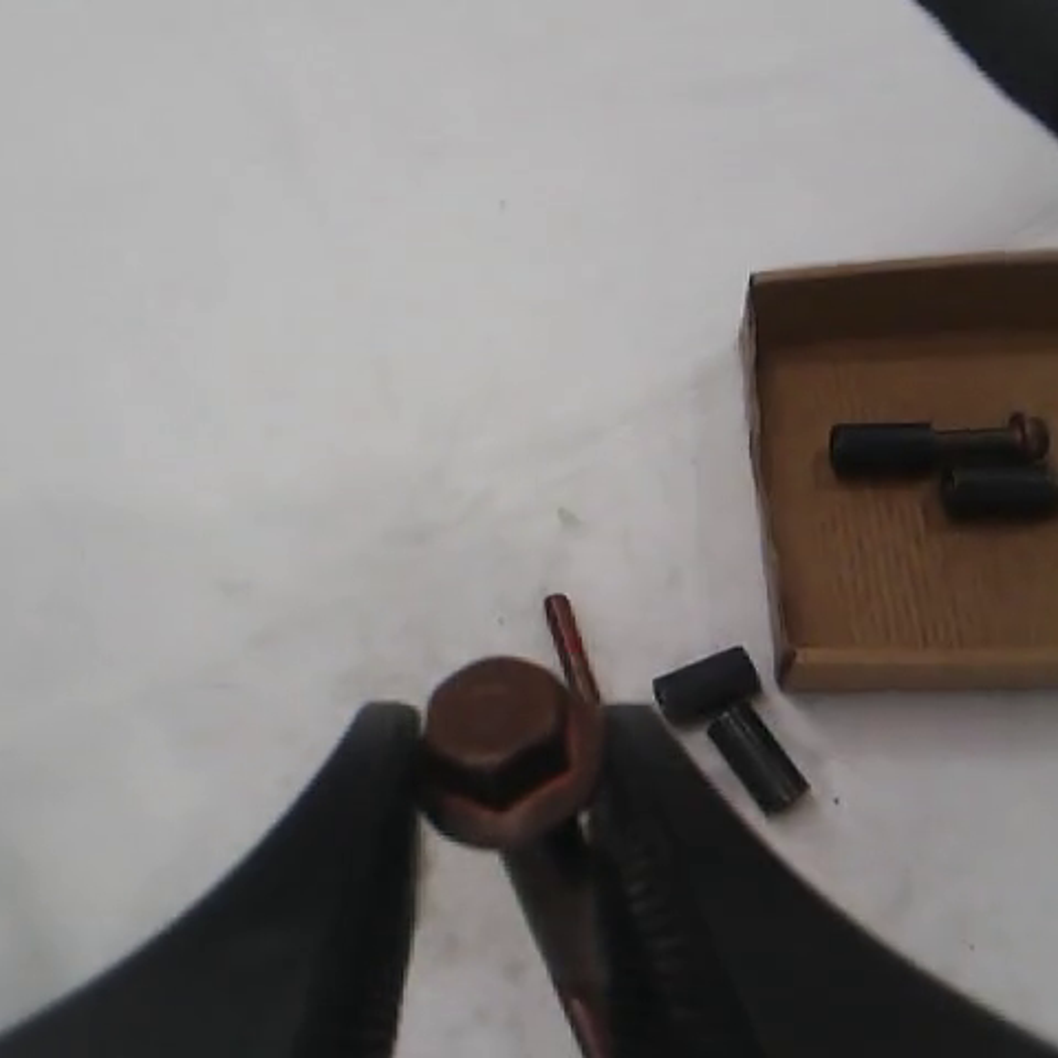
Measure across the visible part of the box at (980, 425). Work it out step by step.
Actual span ≈ 15.6 cm
Opposite edges: (978, 256), (985, 686)
Apparent span = √((985 − 978)² + (686 − 256)²) = 430 px
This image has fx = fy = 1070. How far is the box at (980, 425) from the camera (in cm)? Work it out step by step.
Distance = focal length × actual span ÷ apparent span = 1070 × 15.6 ÷ 430 = 38.8 cm
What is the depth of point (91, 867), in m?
0.376
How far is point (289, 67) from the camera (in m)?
0.528
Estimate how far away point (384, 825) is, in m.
0.088
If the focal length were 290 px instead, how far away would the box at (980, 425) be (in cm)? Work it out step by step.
Distance = focal length × actual span ÷ apparent span = 290 × 15.6 ÷ 430 = 10.5 cm
